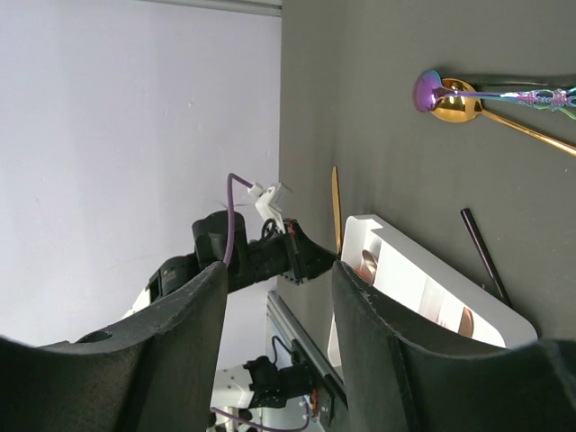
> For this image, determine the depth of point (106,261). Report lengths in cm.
Point (106,261) sits about 83.7 cm away.
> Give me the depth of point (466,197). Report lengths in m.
Somewhere near 0.350 m.
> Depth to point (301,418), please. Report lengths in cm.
I'd say 82.9 cm.
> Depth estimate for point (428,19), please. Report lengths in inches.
Around 14.8 in.
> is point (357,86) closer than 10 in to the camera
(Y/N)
N
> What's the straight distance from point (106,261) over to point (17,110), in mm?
It's about 364 mm.
